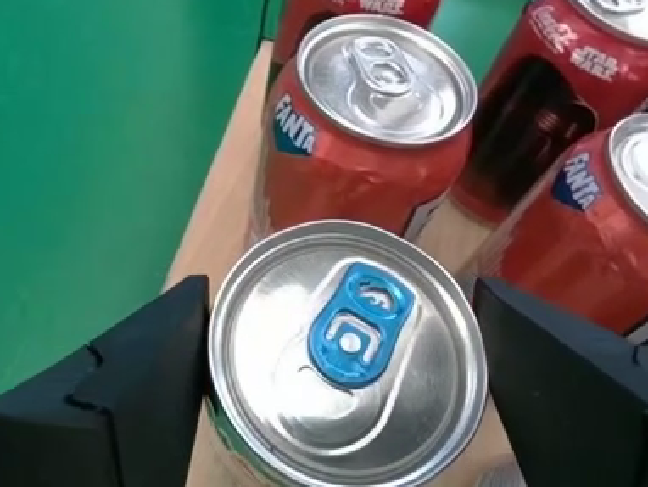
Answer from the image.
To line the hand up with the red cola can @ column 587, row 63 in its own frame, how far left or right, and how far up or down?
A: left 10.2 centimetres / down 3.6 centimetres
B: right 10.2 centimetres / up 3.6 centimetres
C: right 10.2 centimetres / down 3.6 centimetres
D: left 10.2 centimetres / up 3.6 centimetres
B

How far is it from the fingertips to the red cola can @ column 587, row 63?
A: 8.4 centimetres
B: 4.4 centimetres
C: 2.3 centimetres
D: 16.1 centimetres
D

